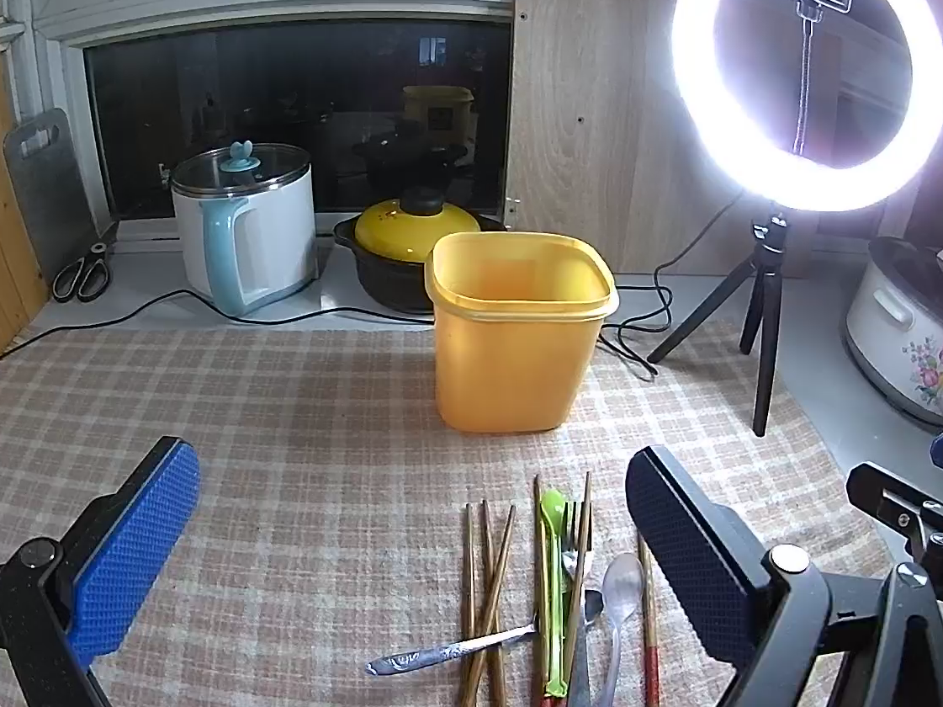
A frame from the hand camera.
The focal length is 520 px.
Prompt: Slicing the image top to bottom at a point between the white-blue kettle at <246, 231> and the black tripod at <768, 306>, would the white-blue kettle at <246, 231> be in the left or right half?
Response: left

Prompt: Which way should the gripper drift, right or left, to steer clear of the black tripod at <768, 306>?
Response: left

